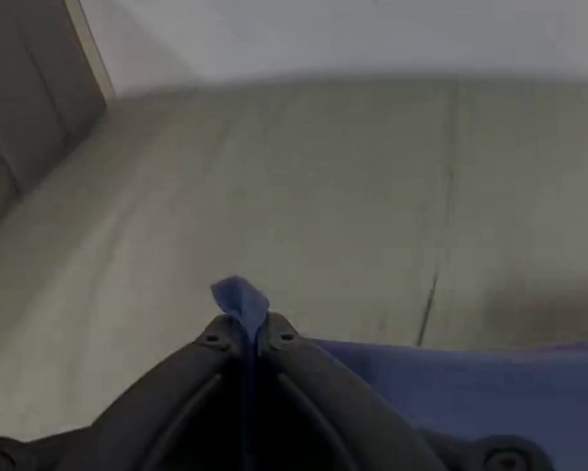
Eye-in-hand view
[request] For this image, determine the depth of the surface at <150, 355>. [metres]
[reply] It's 0.305 m away.
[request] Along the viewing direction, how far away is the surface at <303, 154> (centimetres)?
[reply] It's 47.6 cm away.
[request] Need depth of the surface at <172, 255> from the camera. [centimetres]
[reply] Around 38.3 cm.
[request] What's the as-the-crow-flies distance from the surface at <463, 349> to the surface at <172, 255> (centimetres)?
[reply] Best guess: 29.8 cm.
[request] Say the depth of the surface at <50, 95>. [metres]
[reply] It's about 0.545 m away.
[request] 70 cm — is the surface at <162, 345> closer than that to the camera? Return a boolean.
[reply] True
